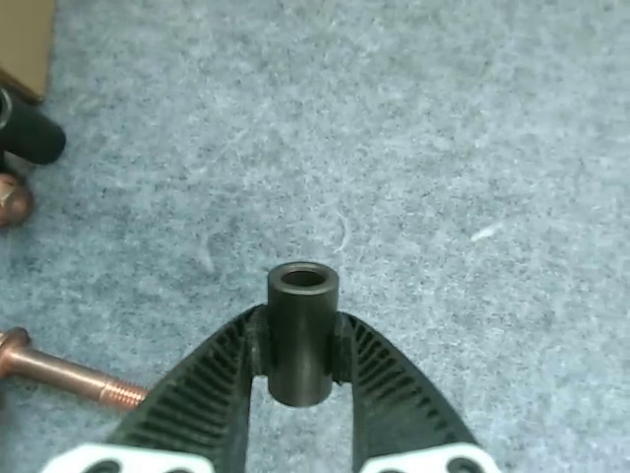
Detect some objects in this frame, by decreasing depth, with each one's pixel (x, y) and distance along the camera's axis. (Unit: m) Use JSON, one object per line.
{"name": "copper dome nut", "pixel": [16, 199], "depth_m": 0.160}
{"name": "brown cardboard box", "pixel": [26, 26], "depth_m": 0.159}
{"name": "copper bolt", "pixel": [17, 358], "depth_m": 0.153}

